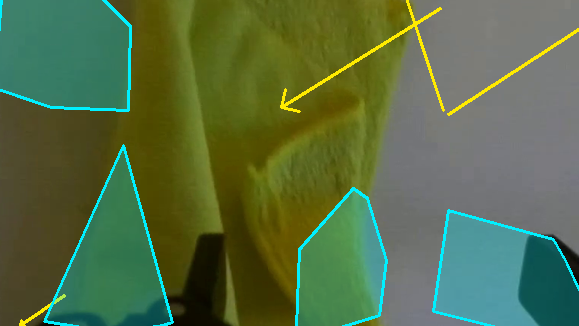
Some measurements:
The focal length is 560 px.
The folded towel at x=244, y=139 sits 22 cm from the camera.
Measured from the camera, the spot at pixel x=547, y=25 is 28 cm away.
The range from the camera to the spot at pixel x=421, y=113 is 26 cm.
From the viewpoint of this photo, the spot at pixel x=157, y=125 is 19 cm away.
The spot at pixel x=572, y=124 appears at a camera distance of 30 cm.
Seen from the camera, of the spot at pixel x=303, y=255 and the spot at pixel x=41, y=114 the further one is the spot at pixel x=303, y=255.
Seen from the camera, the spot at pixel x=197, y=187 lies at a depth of 19 cm.
